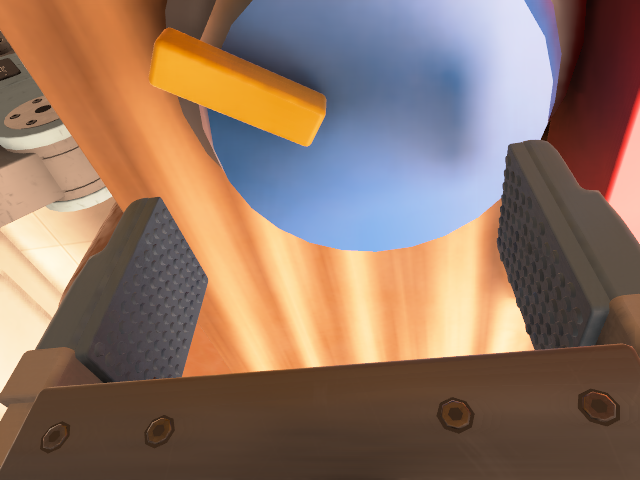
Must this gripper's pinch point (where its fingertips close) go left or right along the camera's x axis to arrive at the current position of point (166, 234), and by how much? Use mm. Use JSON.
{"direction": "left", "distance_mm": 49}

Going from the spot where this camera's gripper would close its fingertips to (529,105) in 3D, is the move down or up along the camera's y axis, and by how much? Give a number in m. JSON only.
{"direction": "up", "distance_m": 0.036}

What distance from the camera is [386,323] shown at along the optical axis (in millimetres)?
321

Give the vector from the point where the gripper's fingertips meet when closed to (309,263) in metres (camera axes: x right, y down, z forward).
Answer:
(-0.011, 0.020, 0.147)

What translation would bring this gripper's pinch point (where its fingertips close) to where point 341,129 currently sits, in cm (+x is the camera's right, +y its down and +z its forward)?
(0.3, -3.1, 1.3)

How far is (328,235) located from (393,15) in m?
0.085

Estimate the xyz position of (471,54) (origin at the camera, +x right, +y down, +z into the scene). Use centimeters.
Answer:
(4.4, -5.3, 12.6)

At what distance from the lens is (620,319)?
0.231 feet

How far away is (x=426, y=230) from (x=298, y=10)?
3.69 inches

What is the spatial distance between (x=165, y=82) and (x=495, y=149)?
0.106 meters

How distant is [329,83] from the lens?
0.437 ft

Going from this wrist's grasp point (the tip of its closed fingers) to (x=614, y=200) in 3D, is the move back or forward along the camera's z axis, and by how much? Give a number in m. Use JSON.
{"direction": "forward", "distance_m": 0.030}

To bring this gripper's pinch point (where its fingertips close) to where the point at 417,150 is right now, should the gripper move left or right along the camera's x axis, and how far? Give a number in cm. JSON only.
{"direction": "right", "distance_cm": 2.9}

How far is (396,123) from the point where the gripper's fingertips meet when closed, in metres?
0.040

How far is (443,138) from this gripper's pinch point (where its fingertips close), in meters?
0.048

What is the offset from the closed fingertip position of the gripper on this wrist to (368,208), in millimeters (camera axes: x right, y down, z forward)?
(14, -7, 36)

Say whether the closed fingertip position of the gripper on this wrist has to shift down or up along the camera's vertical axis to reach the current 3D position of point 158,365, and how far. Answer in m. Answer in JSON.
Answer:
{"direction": "down", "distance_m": 0.038}

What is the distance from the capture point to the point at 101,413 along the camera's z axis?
0.070m

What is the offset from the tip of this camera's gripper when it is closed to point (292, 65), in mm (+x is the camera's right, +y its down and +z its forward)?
(-13, -46, -2)

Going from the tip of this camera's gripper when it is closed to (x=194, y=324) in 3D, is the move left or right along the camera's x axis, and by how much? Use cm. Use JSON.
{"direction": "left", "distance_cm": 4.4}
